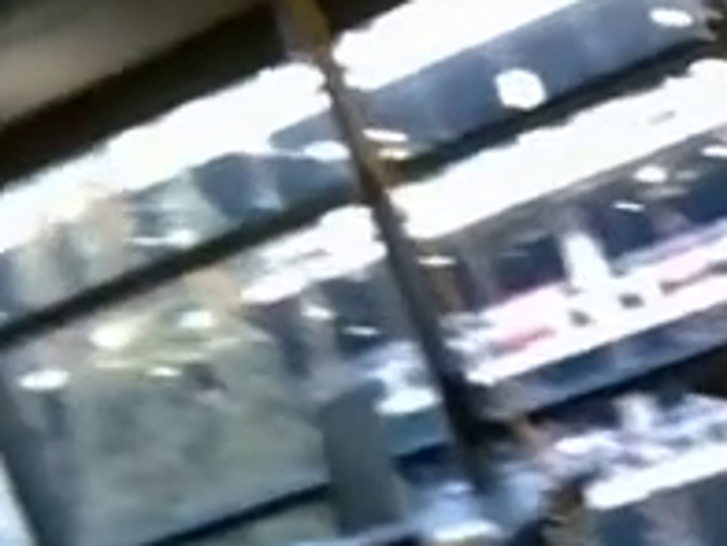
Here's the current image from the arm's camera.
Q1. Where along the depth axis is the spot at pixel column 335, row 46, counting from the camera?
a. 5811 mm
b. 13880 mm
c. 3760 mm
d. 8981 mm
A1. c.

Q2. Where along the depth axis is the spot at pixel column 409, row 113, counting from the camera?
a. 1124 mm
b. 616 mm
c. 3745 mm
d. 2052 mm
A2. c.

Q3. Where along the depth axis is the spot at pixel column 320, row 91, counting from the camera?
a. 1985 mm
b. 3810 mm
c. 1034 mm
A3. b.

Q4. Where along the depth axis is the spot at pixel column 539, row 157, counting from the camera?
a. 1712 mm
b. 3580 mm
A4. b.

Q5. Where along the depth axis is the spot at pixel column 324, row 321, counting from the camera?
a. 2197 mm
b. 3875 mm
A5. b.

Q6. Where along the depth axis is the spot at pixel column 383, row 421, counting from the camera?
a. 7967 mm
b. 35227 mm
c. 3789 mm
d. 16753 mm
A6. c.

